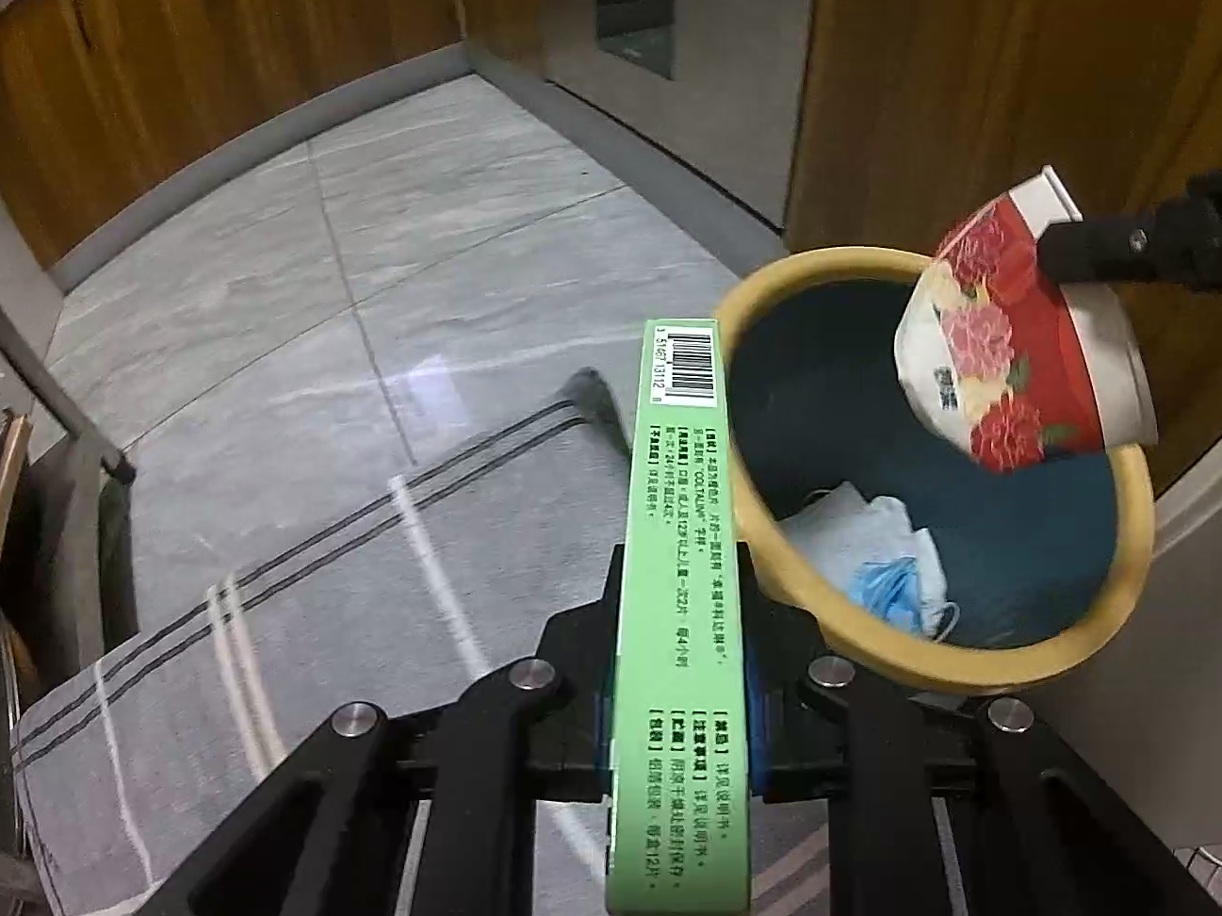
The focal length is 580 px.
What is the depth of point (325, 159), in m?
0.97
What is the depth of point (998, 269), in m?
0.16
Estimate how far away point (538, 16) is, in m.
0.77
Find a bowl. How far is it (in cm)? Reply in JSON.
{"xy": [1013, 343], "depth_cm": 15.3}
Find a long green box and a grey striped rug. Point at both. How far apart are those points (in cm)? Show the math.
Long green box: at (683, 559), depth ~ 9.2 cm
Grey striped rug: at (306, 608), depth ~ 22.9 cm
Offset in the image plane ~ 19.2 cm
Depth offset = 22.9 - 9.2 = 13.7 cm
Straight-line distance = sqrt(offset in the image plane**2 + depth offset**2) = sqrt(19.2**2 + 13.7**2) = 23.6 cm
